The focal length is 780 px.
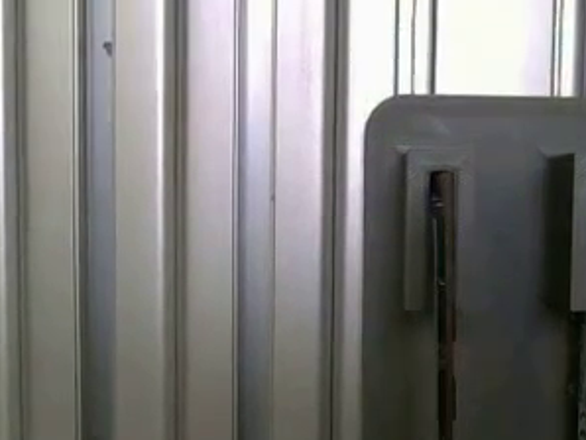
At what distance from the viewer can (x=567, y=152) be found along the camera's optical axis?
7.18 inches

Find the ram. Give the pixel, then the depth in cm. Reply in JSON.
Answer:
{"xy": [441, 346], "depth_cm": 17.7}

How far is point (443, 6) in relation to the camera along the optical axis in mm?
192

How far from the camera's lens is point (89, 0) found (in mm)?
201

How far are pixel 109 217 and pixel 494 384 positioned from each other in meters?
0.104

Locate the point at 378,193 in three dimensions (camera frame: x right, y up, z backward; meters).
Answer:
(0.021, 0.006, -0.189)

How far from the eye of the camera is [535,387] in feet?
0.605

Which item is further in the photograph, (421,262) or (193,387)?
(193,387)

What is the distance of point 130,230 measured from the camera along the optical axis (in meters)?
0.200

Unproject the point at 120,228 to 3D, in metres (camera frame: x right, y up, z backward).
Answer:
(-0.042, -0.002, -0.200)

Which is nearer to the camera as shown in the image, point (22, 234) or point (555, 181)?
point (555, 181)

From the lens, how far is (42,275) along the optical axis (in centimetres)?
20.3

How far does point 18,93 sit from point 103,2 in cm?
3.1

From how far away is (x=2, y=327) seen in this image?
0.204 meters

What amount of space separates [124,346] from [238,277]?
3.4 cm

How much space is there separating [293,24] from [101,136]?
0.055 metres

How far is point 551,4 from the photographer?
0.622 ft
